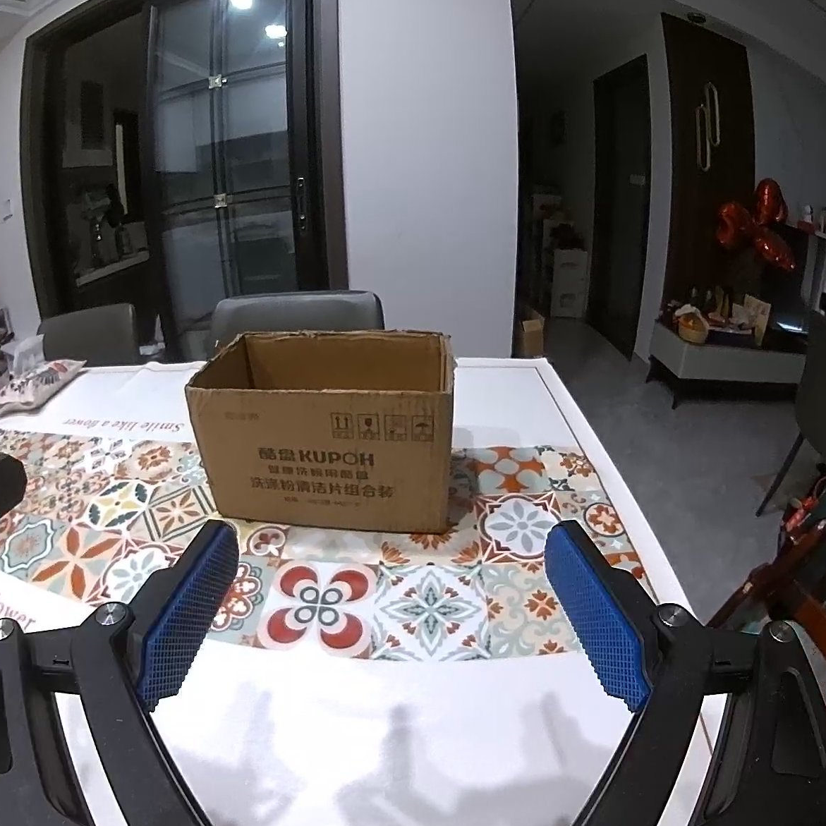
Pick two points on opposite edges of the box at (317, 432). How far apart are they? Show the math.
Physical size ≈ 20.6 cm
Edges: (315, 526), (321, 332)
Apparent size = sqrt((321 - 315)^2 + (526 - 332)^2) = 194 px
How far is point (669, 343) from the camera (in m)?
2.046
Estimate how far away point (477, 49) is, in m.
1.087
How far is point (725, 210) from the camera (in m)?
1.739
